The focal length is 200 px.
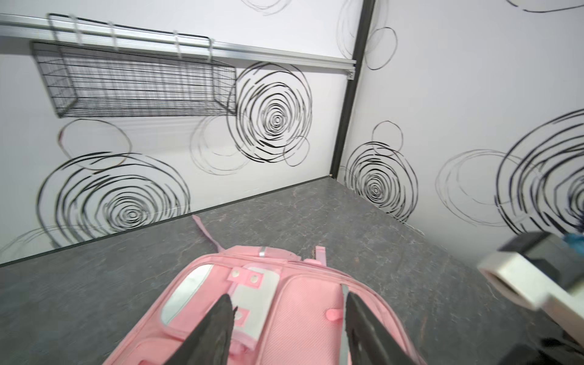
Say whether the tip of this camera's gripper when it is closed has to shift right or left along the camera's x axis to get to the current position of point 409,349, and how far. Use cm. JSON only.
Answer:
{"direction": "right", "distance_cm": 15.6}

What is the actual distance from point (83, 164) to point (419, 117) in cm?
91.1

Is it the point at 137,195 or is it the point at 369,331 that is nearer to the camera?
the point at 369,331

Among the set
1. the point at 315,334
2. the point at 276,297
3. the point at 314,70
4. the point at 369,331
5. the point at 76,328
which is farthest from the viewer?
the point at 314,70

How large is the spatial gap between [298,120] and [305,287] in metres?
0.578

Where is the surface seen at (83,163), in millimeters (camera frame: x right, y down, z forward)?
(-484, -49, 478)

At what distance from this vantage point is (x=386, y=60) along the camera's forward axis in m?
0.682

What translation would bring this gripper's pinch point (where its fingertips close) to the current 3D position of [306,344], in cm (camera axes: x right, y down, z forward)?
(2.0, 13.0, 15.3)

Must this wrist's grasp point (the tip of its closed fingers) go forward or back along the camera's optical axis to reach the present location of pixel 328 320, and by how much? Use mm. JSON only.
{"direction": "forward", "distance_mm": 173}

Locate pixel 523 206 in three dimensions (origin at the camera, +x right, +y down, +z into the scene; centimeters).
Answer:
(55.0, 4.6, 47.9)

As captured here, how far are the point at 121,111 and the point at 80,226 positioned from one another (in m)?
0.298

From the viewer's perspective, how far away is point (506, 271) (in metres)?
0.145

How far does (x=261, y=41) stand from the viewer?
22.06 inches

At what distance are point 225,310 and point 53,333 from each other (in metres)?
0.487

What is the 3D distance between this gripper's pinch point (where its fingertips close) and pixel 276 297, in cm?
23.0

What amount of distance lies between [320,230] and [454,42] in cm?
58.8

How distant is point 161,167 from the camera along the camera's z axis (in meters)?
0.570

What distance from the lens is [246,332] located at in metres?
0.263

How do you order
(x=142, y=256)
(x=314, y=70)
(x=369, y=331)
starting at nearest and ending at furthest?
(x=369, y=331) < (x=142, y=256) < (x=314, y=70)

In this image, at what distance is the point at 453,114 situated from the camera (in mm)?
559

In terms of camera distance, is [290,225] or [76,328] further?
[290,225]

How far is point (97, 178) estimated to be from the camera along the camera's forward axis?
503 mm

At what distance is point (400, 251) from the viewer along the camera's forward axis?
56.8 cm

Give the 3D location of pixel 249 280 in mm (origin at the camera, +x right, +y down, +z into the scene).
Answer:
(-66, 143, 330)

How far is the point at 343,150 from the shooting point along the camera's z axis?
0.912 m

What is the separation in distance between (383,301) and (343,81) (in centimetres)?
72.4

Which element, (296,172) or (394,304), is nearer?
(394,304)
